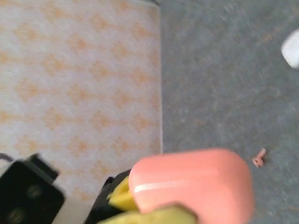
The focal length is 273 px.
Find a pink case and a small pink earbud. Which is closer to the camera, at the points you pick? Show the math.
Pink case: pixel (193, 186), depth ≈ 11.9 cm
Small pink earbud: pixel (260, 158), depth ≈ 46.4 cm
Compare the depths: 11.9 < 46.4
Closer to the camera: pink case
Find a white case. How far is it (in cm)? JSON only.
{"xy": [298, 48], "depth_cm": 38.2}
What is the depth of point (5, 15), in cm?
66.4
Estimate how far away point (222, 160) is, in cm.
11.7
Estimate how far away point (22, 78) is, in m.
0.681
